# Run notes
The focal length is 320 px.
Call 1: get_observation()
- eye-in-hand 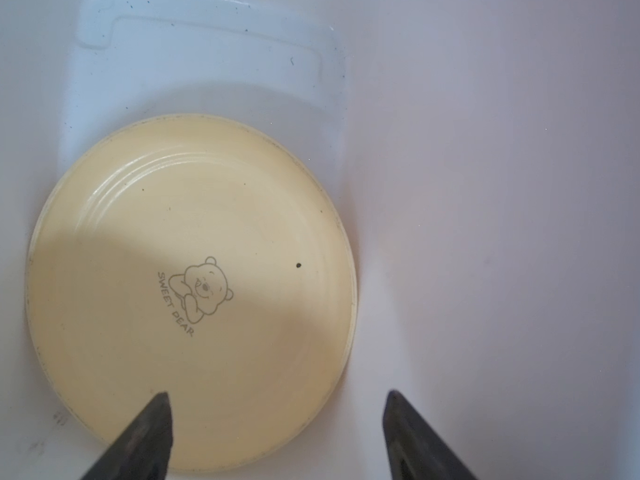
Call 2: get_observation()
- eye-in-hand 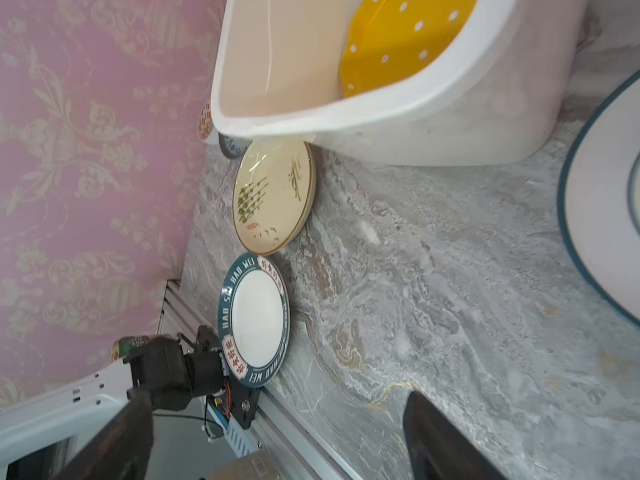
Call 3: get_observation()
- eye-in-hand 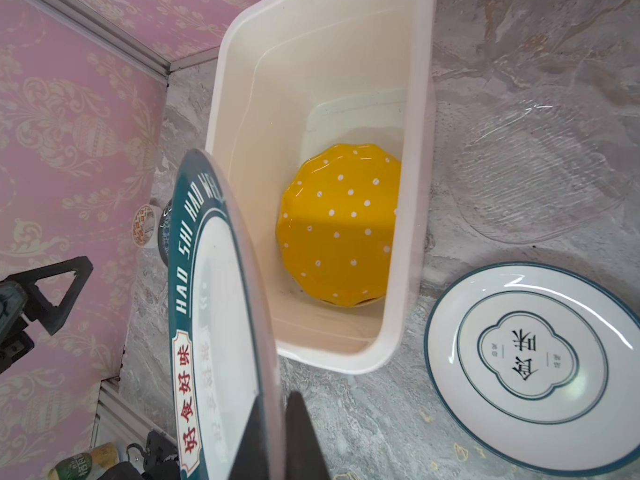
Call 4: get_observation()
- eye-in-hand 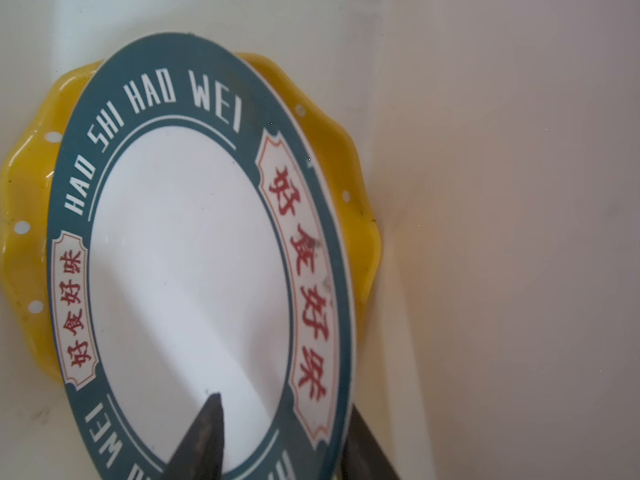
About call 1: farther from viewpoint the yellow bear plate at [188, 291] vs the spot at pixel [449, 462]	the yellow bear plate at [188, 291]
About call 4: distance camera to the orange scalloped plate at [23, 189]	15.0cm
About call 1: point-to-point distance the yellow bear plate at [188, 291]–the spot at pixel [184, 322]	1.8cm
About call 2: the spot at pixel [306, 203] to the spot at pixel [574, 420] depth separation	14.6cm
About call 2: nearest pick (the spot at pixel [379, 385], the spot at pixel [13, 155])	the spot at pixel [379, 385]
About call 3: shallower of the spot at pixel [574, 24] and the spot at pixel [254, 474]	the spot at pixel [254, 474]
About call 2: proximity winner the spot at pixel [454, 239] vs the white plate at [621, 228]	the white plate at [621, 228]
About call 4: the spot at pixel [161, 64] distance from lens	10.1cm
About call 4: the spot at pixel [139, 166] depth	12.0cm
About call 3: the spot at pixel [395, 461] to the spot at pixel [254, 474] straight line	40.4cm
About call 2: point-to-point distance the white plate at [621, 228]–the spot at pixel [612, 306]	4.8cm
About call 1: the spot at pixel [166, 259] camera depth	18.1cm
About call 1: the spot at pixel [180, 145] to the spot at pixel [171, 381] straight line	13.4cm
